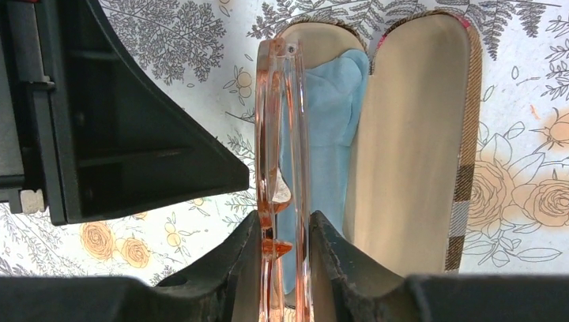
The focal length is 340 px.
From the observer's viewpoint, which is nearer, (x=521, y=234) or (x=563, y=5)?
(x=563, y=5)

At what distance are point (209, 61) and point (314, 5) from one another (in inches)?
3.06

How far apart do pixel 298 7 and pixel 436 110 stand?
0.102m

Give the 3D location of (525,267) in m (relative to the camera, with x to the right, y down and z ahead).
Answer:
(0.137, 0.061, 0.187)

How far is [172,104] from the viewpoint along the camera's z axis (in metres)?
0.146

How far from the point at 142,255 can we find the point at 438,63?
254 mm

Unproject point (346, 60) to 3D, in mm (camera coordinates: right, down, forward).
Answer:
(29, -47, 162)

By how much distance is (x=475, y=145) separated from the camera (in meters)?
0.180

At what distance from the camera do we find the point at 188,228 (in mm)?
259

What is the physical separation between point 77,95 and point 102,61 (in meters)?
0.016

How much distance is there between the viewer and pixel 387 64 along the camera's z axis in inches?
6.54

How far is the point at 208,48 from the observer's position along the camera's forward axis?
9.03 inches

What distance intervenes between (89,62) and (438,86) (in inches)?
5.89

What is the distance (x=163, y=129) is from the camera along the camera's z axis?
14.8 centimetres

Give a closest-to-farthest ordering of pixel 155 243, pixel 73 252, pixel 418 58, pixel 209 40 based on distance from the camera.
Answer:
pixel 418 58 < pixel 209 40 < pixel 155 243 < pixel 73 252

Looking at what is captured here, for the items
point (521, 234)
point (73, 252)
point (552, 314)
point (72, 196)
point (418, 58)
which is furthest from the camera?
point (73, 252)

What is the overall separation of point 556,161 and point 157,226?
0.264 m

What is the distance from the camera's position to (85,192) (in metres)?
0.131

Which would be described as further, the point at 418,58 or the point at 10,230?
the point at 10,230

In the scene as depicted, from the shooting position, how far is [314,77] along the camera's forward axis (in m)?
0.163

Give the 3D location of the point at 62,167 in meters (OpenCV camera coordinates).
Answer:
(-0.079, 0.002, 0.121)

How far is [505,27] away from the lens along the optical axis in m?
0.174
